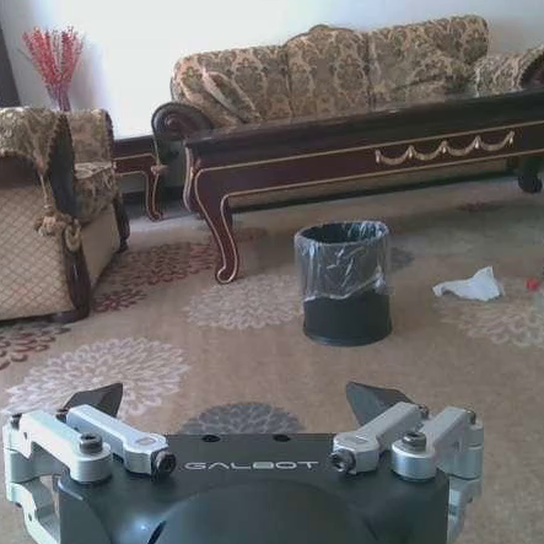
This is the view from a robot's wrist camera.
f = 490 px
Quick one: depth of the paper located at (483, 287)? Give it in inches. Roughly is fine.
52
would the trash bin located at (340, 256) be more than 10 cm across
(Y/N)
Y
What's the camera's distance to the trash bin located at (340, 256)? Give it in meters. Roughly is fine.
1.11
